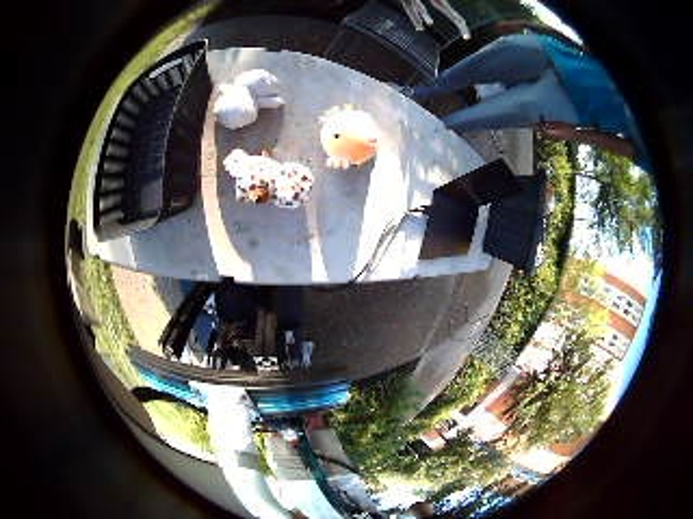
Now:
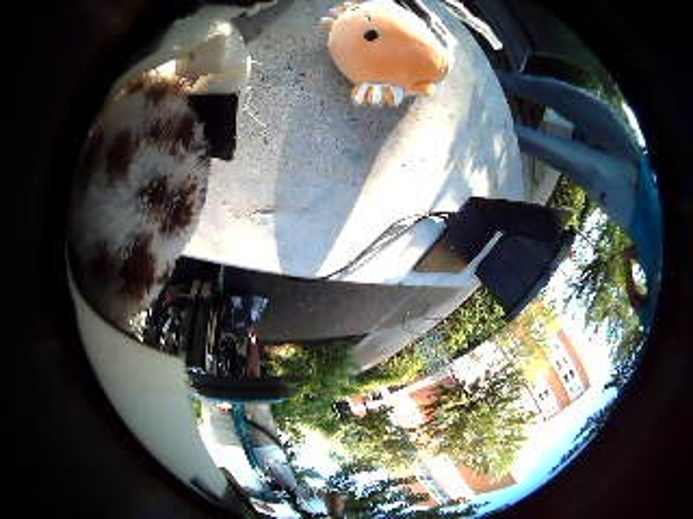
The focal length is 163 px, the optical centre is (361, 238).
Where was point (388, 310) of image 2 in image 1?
[431, 325]
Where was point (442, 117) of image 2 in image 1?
[388, 152]
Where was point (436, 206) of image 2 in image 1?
[411, 205]
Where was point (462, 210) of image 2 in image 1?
[433, 202]
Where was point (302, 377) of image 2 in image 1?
[365, 417]
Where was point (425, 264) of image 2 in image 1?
[428, 251]
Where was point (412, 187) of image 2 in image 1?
[388, 199]
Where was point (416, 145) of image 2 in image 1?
[379, 175]
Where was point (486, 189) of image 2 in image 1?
[444, 179]
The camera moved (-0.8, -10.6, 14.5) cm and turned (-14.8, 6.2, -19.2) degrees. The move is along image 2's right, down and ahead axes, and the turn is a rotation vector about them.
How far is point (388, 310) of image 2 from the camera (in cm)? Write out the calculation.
Same point in image 1: (431, 325)
Lens distortion: too large to triangulate
Depth by eye ≈ 185.6 cm
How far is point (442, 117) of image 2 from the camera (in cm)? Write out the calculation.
Same point in image 1: (388, 152)
Lens distortion: too large to triangulate
Depth by eye ≈ 20.4 cm
